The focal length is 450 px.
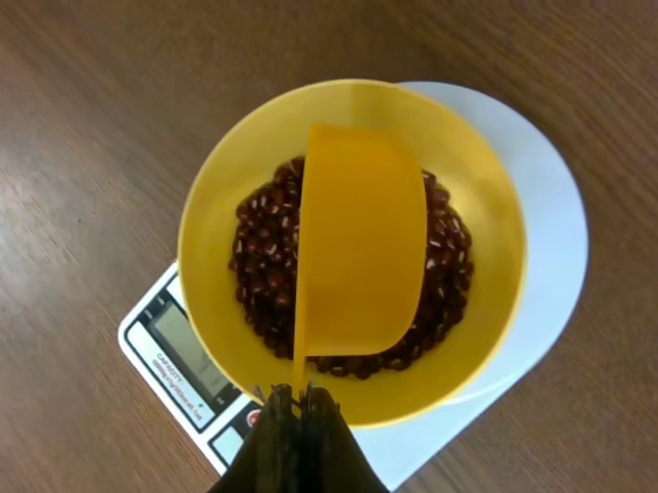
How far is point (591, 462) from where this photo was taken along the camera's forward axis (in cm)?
21.0

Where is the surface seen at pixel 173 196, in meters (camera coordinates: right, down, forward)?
(-0.091, -0.029, 0.255)

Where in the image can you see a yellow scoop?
(362,247)

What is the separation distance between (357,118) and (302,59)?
0.103 m

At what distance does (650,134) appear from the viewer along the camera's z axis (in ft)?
0.722

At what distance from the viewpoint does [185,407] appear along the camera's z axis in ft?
0.740

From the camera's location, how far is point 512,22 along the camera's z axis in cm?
23.5

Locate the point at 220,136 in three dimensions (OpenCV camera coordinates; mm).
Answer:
(-63, -64, 254)

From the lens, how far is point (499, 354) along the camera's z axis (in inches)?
7.32

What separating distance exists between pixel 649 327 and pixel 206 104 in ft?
0.837

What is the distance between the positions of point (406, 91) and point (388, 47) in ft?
0.343

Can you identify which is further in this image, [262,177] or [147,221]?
[147,221]

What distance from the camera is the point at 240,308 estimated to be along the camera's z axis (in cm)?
17.9

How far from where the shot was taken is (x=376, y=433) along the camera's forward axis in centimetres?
20.4

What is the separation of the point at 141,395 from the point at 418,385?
0.167 meters

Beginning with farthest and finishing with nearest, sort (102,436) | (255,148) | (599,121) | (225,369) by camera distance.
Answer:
(102,436) → (599,121) → (255,148) → (225,369)

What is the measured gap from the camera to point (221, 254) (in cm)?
17.8
